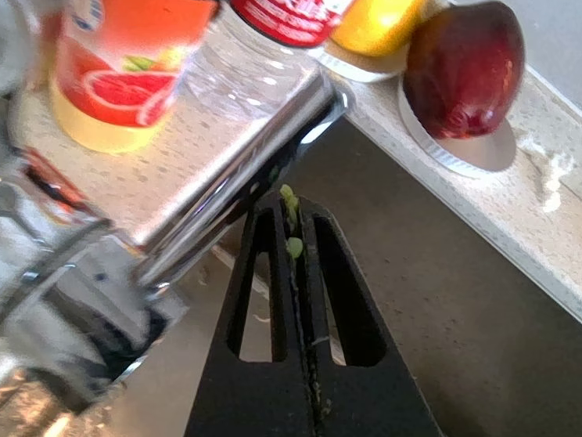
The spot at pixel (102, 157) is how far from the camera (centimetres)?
Looks like 24.4 centimetres.

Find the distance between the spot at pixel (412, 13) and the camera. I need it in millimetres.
That's 374 millimetres.

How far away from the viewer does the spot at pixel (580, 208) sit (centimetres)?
The spot at pixel (580, 208) sits about 45.3 centimetres away.

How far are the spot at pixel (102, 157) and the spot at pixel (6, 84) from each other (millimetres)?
That's roughly 130 millimetres.

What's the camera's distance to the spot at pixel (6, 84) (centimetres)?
The camera is 11.6 centimetres from the spot at pixel (6, 84).

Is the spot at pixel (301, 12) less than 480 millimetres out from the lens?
Yes.

